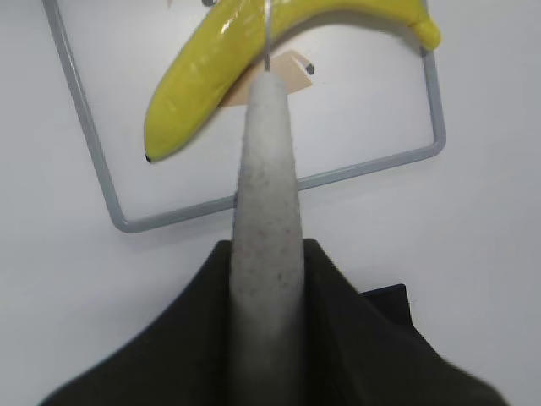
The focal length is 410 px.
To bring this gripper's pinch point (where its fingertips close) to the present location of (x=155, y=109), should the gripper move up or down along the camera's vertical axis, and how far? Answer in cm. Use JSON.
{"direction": "up", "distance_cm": 7.1}

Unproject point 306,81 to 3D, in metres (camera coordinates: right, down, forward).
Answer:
(0.022, -0.068, 0.268)

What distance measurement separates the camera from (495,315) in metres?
0.311

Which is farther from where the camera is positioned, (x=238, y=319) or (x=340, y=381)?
(x=238, y=319)

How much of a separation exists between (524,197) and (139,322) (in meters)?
0.287

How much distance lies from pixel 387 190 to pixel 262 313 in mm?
218

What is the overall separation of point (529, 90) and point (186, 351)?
0.299 meters

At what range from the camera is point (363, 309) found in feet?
0.273

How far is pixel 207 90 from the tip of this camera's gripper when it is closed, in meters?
0.146

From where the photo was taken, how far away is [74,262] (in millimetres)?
286

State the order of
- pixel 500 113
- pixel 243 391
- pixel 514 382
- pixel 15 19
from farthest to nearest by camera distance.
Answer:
pixel 514 382
pixel 500 113
pixel 15 19
pixel 243 391

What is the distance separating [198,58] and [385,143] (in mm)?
133

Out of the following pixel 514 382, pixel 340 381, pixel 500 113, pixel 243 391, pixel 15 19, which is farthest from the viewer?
pixel 514 382

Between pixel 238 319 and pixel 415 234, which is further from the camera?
pixel 415 234

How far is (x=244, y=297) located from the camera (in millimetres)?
93

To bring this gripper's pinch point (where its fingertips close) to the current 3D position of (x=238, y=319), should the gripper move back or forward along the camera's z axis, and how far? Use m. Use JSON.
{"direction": "back", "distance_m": 0.029}

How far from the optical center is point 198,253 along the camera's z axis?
289 millimetres

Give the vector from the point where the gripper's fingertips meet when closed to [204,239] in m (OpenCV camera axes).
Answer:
(-0.046, 0.011, 0.167)

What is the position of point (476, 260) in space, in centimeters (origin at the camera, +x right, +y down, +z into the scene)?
(14.8, 5.3, 30.2)

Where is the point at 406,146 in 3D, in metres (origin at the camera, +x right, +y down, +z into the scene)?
(0.090, -0.027, 0.279)

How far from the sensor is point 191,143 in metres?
0.271

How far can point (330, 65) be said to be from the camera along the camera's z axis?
0.267m

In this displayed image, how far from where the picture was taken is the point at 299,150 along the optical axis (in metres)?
0.276

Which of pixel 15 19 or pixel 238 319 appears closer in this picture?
pixel 238 319

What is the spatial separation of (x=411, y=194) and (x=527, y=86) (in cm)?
10.4

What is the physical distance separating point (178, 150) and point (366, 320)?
21.4cm

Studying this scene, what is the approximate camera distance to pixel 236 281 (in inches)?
3.80
